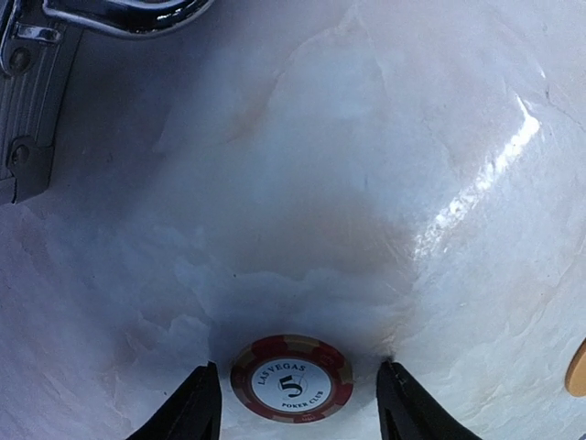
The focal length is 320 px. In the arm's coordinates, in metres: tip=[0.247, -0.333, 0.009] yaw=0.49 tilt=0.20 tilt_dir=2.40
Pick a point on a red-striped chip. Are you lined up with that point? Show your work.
Red-striped chip: at (289, 378)
Spot straight below the gripper: (298, 379)
Error right in the picture ≈ -0.003 m
Error up in the picture ≈ 0.001 m
Picture right, in the arm's axes = (cos(yaw), sin(yaw)) = (cos(0.49), sin(0.49)) = (0.882, 0.471)
Picture up, in the arm's axes = (-sin(yaw), cos(yaw)) = (-0.471, 0.882)
Move = error right · picture right + error up · picture up = -0.003 · (0.882, 0.471) + 0.001 · (-0.471, 0.882) = (-0.003, -0.001) m
New position = tip + move = (0.247, -0.333) + (-0.003, -0.001) = (0.244, -0.334) m
Length of the move = √((-0.003)² + (-0.001)²) = 0.003 m
Lined up (within 0.02 m)? 0.003 < 0.02, so yes
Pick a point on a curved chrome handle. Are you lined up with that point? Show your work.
Curved chrome handle: at (123, 18)
Spot straight below the gripper: (298, 379)
Error right in the picture ≈ -0.033 m
Error up in the picture ≈ 0.102 m
Picture right, in the arm's axes = (cos(yaw), sin(yaw)) = (cos(0.49), sin(0.49)) = (0.882, 0.471)
Picture up, in the arm's axes = (-sin(yaw), cos(yaw)) = (-0.471, 0.882)
Move = error right · picture right + error up · picture up = -0.033 · (0.882, 0.471) + 0.102 · (-0.471, 0.882) = (-0.077, 0.074) m
New position = tip + move = (0.247, -0.333) + (-0.077, 0.074) = (0.170, -0.259) m
Length of the move = √((-0.077)² + 0.074²) = 0.107 m
Lined up (within 0.02 m)? 0.107 ≥ 0.02, so no
